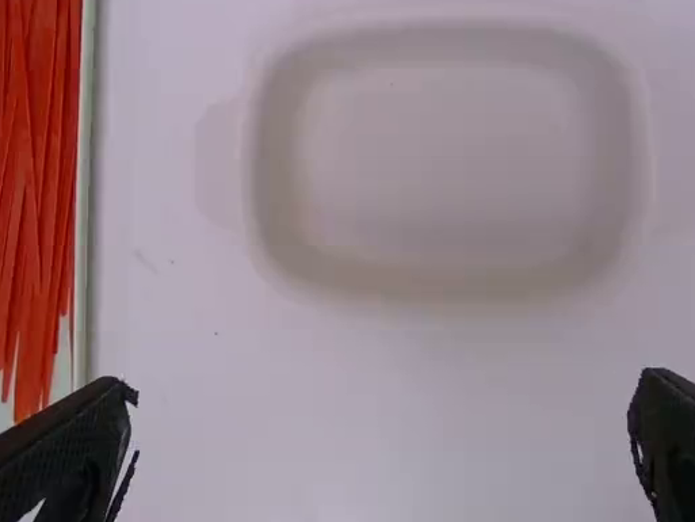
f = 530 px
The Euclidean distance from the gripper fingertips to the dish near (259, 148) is 193 mm.
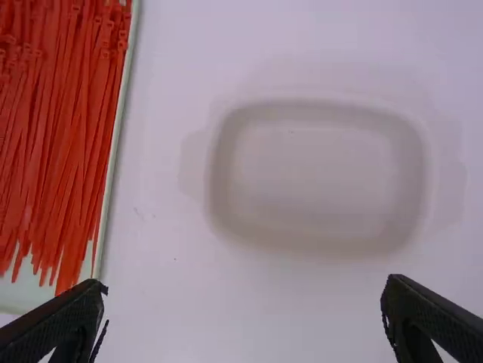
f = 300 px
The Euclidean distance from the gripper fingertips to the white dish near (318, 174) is 211 mm.
